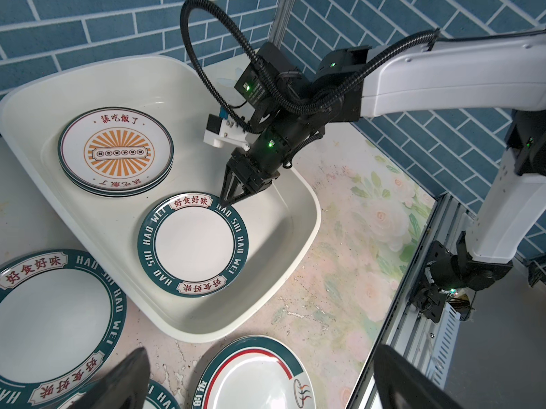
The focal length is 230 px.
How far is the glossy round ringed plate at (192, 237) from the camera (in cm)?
37.8
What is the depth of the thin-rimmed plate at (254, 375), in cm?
35.9
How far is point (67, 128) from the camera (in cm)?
39.6
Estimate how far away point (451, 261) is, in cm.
48.1
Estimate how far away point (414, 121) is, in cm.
67.1
